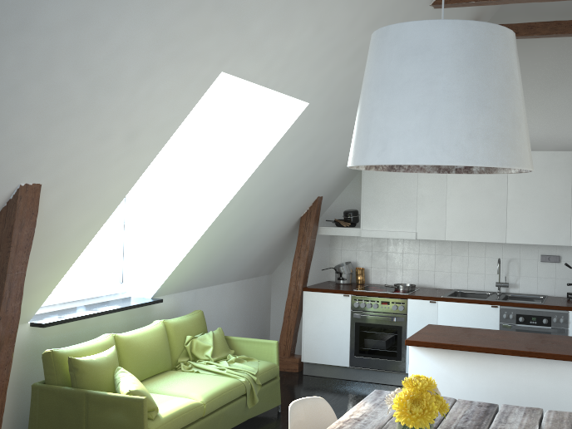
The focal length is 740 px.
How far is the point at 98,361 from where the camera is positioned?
4.88m

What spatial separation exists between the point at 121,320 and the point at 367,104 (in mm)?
3927

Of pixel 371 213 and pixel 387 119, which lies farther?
pixel 371 213

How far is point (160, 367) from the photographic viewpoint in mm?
5776

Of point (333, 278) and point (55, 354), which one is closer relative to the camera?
point (55, 354)

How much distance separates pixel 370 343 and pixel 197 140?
276 cm

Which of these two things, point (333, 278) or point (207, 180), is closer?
point (207, 180)

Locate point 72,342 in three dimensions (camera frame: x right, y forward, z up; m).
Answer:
(-1.54, 5.48, -0.92)

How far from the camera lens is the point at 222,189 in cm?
609

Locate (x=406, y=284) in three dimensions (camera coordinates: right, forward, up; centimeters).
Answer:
(128, 778, -74)

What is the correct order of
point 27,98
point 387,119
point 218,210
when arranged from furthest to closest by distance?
point 218,210
point 27,98
point 387,119

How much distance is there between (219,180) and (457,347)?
7.97ft

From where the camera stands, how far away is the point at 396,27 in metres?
2.58

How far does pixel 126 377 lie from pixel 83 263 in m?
22.6

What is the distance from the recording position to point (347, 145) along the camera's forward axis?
7225 mm

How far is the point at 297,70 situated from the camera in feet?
17.0

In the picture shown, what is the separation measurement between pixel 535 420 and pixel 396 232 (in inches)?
161

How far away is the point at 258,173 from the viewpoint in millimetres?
6072

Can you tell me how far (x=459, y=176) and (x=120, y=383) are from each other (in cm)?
403

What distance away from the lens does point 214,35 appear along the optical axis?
4124 millimetres

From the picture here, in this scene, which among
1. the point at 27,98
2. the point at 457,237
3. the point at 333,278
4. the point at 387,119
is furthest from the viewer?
the point at 333,278

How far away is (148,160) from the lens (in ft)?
15.1

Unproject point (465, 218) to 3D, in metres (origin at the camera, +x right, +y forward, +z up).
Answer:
(1.80, 7.28, -0.04)
